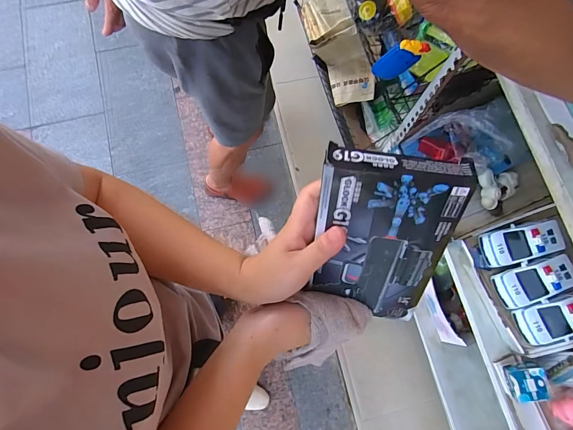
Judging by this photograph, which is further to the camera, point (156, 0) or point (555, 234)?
point (555, 234)

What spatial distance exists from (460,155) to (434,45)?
0.309m

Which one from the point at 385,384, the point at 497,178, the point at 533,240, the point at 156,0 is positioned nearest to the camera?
the point at 156,0

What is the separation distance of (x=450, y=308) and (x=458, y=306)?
22 mm

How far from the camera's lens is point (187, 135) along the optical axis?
149.2 cm

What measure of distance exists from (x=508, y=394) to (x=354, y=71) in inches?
38.43

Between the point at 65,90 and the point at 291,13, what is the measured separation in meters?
1.068

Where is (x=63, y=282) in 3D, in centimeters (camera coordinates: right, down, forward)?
(-12.9, 3.9, 20.2)

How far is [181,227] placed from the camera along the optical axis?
0.356 m

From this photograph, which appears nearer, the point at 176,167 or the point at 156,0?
the point at 156,0

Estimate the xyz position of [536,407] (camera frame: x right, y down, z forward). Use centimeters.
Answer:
(52.7, 40.6, 73.5)

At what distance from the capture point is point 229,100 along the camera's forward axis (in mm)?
706

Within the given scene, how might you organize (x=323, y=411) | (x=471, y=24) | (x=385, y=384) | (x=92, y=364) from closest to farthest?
(x=92, y=364) < (x=471, y=24) < (x=385, y=384) < (x=323, y=411)

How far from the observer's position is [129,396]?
224 millimetres

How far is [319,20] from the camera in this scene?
44.62 inches

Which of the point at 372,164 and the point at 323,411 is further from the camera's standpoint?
the point at 323,411

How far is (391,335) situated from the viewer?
1149 millimetres

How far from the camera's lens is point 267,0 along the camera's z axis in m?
0.542

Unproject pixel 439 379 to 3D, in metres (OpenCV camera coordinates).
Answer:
(0.451, 0.483, 1.025)

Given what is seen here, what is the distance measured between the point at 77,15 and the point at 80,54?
9.13 inches

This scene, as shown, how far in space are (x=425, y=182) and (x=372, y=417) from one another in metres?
1.080

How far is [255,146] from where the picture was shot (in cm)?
150.2

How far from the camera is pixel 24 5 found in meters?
1.674
